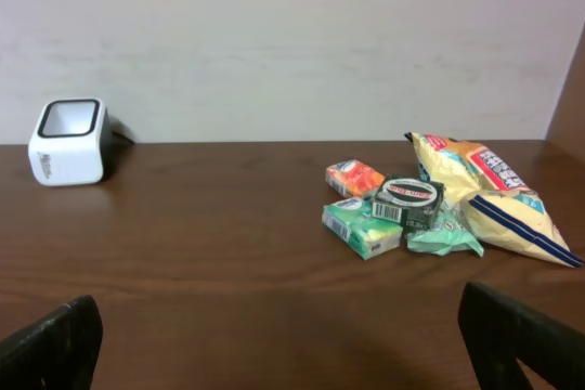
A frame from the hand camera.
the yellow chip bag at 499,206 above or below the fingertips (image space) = above
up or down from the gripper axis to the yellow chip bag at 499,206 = down
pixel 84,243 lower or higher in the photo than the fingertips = higher
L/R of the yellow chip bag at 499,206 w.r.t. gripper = right
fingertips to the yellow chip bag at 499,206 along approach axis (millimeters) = 234
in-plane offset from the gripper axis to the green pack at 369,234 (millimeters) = 98 to the right and 114 down
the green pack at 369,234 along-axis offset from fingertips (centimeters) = 23.5
